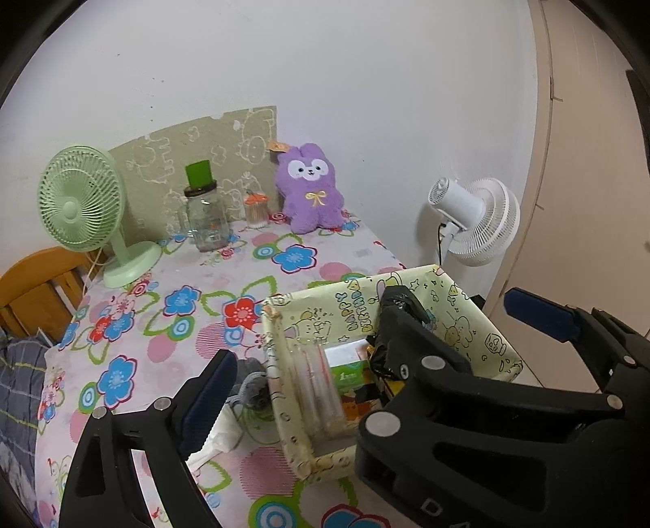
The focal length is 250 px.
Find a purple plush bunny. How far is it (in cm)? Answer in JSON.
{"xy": [311, 189], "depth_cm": 50.2}
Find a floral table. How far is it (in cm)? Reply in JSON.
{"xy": [171, 349], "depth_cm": 29.2}
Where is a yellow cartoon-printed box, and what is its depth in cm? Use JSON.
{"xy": [325, 313], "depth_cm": 24.6}
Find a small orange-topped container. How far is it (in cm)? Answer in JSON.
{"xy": [257, 211], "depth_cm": 53.8}
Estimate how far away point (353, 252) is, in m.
0.47
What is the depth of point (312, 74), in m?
0.44
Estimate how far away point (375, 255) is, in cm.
46.1
